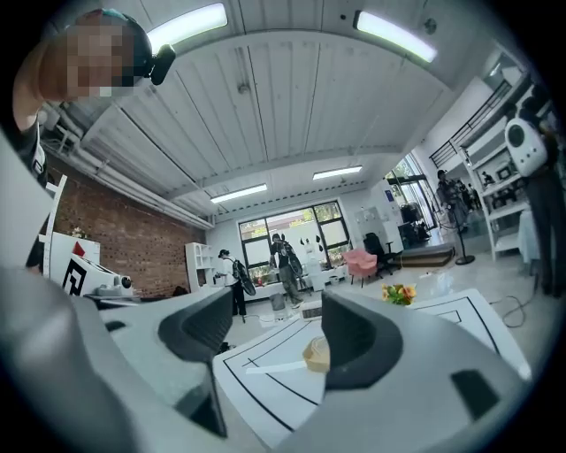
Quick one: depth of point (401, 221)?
Approx. 132.5 in.
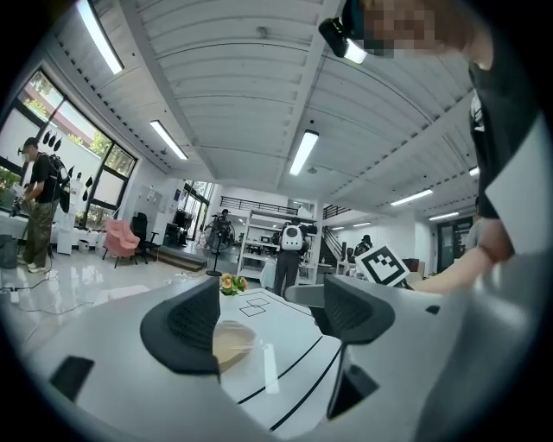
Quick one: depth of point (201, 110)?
Approx. 62.0 in.
